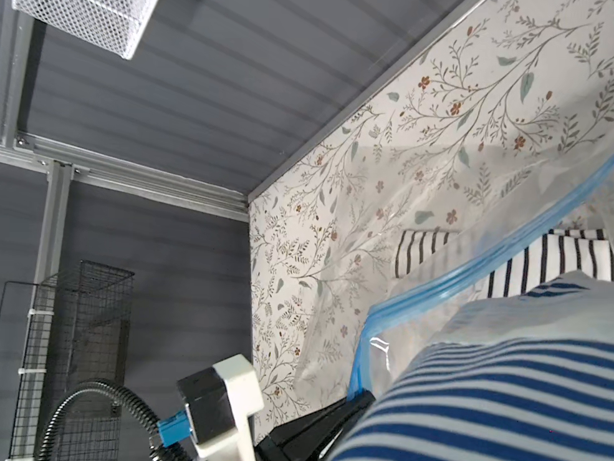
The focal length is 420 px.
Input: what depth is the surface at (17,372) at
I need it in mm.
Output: ~665 millimetres
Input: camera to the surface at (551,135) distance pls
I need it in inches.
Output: ~16.9 inches
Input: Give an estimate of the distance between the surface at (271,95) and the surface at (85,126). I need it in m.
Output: ~0.332 metres
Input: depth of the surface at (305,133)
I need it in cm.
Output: ~81.4 centimetres
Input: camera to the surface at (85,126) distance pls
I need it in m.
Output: ~0.769 metres
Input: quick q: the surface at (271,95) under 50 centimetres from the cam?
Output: no
